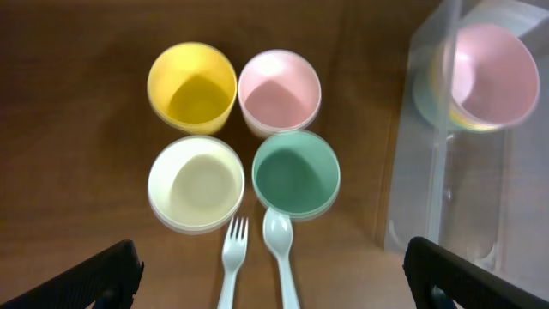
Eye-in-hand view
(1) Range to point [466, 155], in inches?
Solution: 14.3 in
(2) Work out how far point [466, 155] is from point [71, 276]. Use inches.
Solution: 16.6 in
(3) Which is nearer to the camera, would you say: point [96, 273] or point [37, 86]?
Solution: Point [96, 273]
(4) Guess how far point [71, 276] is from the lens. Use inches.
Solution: 2.6 in
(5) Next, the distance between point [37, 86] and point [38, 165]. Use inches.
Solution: 3.5 in
